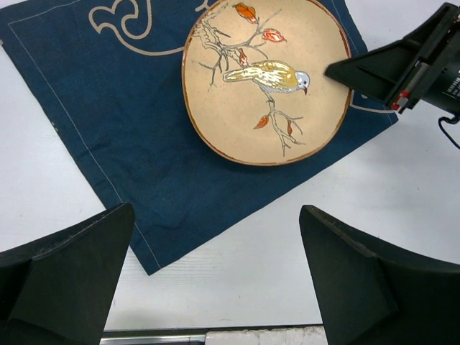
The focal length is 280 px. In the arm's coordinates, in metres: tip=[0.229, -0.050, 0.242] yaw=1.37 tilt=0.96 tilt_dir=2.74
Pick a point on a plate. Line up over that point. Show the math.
Plate: at (266, 80)
Where the gripper would land: (177, 197)
Offset right in the image ≈ 0.091 m
Offset up in the image ≈ 0.136 m
Image right, in the arm's axes = (cos(yaw), sin(yaw)) = (cos(1.37), sin(1.37)) = (0.199, 0.980)
Image up, in the arm's axes = (-sin(yaw), cos(yaw)) = (-0.980, 0.199)
Move = offset right × image right + offset up × image up = 0.091 × (0.199, 0.980) + 0.136 × (-0.980, 0.199) = (-0.115, 0.116) m
Target = tip + move = (0.229, -0.050) + (-0.115, 0.116) = (0.114, 0.066) m
Distance to move = √((-0.115)² + 0.116²) = 0.163 m
Lined up before the move (within 0.02 m)? 0.163 ≥ 0.02, so no
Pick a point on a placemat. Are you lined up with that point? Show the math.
Placemat: at (123, 137)
Where the gripper would land: (177, 197)
Offset right in the image ≈ -0.069 m
Offset up in the image ≈ 0.076 m
Image right, in the arm's axes = (cos(yaw), sin(yaw)) = (cos(1.37), sin(1.37)) = (0.199, 0.980)
Image up, in the arm's axes = (-sin(yaw), cos(yaw)) = (-0.980, 0.199)
Move = offset right × image right + offset up × image up = -0.069 × (0.199, 0.980) + 0.076 × (-0.980, 0.199) = (-0.088, -0.052) m
Target = tip + move = (0.229, -0.050) + (-0.088, -0.052) = (0.141, -0.102) m
Distance to move = √((-0.088)² + (-0.052)²) = 0.102 m
Lined up (within 0.02 m)? 0.102 ≥ 0.02, so no
